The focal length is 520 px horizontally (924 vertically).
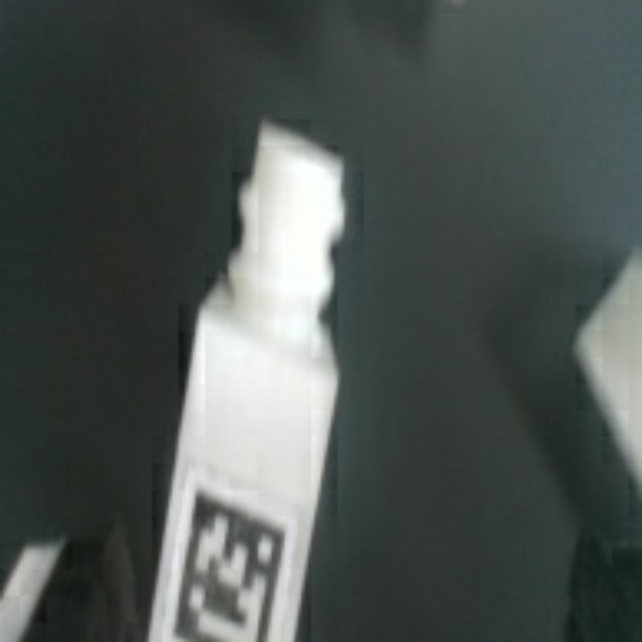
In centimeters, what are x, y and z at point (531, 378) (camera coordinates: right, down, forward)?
(5.8, 0.9, 14.6)

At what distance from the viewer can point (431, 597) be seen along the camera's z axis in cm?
15.0

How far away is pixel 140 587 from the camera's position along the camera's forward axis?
14.5 centimetres

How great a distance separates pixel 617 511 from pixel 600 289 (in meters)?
0.036

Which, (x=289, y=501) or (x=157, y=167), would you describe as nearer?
(x=289, y=501)

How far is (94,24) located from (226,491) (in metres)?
0.075

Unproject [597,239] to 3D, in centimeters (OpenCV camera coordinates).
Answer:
(7.5, -1.2, 14.3)

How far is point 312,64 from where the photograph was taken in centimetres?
13.5

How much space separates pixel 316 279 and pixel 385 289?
0.031 meters

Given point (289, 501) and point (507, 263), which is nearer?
point (289, 501)

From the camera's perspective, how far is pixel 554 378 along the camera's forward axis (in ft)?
0.480

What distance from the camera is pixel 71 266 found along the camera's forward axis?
0.136 metres

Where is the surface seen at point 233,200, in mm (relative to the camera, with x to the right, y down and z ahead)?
(-23, -18, 137)

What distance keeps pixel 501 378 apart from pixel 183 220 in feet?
0.294

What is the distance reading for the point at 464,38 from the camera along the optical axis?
0.137 meters

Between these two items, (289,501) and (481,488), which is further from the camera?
(481,488)

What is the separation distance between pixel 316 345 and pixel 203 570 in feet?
0.121

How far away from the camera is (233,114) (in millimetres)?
135

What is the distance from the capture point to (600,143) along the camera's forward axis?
14.1cm

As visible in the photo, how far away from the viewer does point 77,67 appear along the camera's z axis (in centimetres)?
13.2

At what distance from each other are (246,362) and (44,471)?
6.8 centimetres
